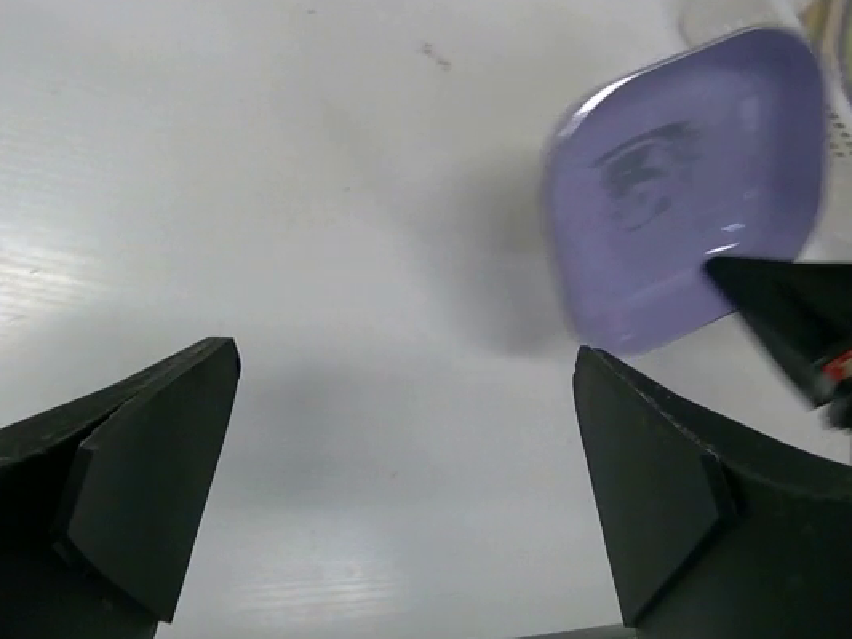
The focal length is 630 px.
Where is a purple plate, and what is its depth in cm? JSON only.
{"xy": [691, 162], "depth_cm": 30.7}
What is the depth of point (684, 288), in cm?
33.2
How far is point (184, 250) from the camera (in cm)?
33.4
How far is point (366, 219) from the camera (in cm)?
38.9
